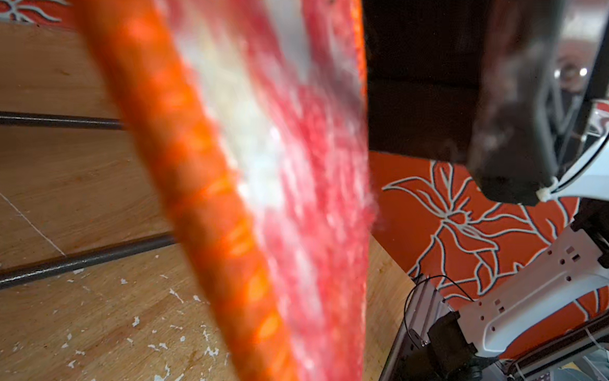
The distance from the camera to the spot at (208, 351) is 378 millimetres.
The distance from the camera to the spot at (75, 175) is 428 millimetres.
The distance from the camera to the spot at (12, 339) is 290 millimetres.
